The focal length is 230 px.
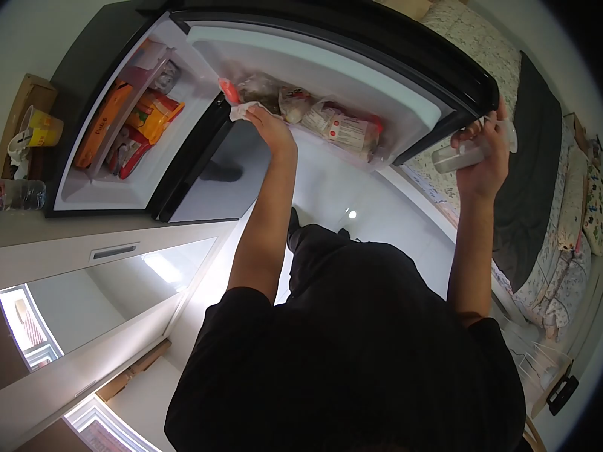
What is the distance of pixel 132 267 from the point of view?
1.574 metres

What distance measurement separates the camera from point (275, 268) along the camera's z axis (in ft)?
1.325

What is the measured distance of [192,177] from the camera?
65.9 cm

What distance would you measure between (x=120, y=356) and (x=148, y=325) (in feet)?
0.943

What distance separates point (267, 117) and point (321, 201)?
1.029 m

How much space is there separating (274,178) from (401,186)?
3.313ft

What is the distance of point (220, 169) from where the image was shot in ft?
4.191

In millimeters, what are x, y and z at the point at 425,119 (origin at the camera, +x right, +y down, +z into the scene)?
(166, -139, 250)

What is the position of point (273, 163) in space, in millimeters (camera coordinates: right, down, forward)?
(-53, -120, 434)

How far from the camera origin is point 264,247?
0.394 meters

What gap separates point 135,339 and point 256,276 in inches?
48.56

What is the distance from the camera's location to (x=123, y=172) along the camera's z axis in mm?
558

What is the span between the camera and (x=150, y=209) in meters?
0.624

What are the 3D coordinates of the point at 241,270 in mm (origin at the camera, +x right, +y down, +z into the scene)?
(-100, 74, 374)

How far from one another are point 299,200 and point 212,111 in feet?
2.850

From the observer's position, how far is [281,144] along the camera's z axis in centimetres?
42.6

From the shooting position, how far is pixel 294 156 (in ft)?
1.471

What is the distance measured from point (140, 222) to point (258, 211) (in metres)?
0.491
